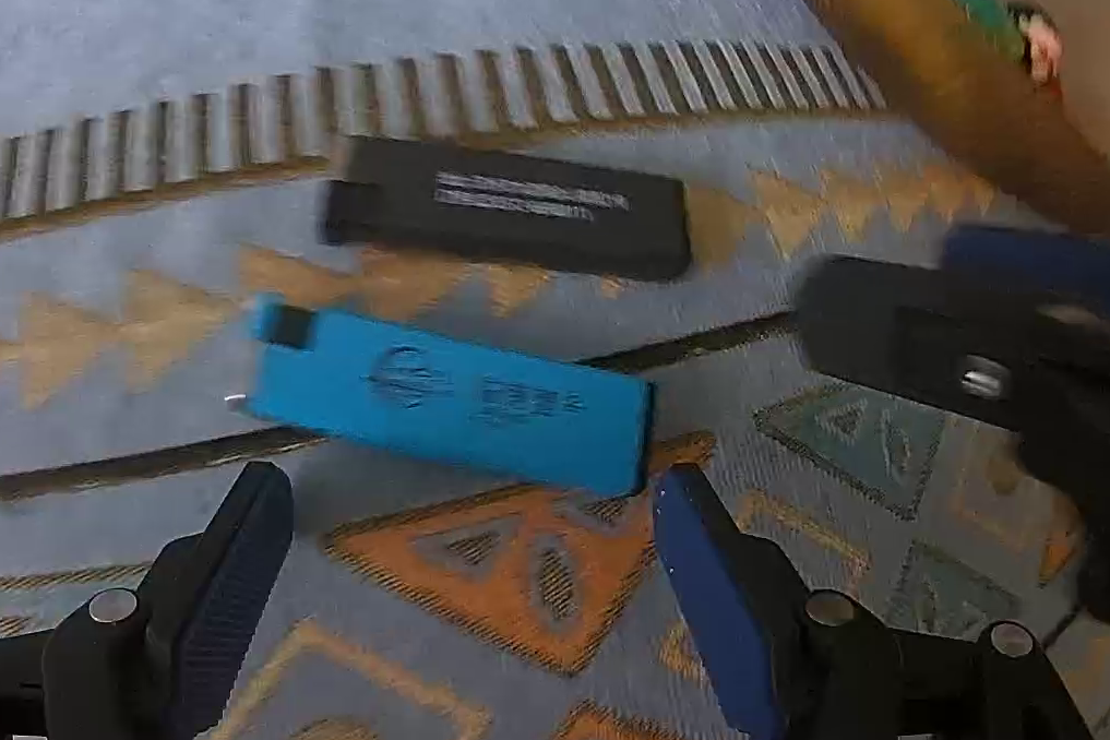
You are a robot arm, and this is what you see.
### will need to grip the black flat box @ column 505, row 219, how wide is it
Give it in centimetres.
Something like 2.5 cm.

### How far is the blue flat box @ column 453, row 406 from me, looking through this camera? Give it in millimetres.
123 mm from the camera.

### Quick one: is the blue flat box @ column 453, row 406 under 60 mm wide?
Yes

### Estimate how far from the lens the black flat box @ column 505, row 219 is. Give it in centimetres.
Estimated at 13.9 cm.

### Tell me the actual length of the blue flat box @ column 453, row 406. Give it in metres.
around 0.076 m

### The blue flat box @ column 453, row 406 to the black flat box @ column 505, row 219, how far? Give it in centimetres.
Close to 4.1 cm.

